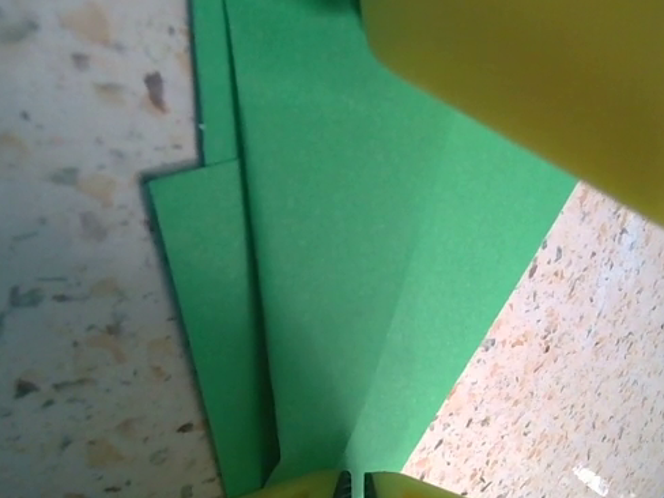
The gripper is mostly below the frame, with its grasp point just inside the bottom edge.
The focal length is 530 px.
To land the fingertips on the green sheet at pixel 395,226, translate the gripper 1 centimetre to the right, 5 centimetres up and 1 centimetre forward.
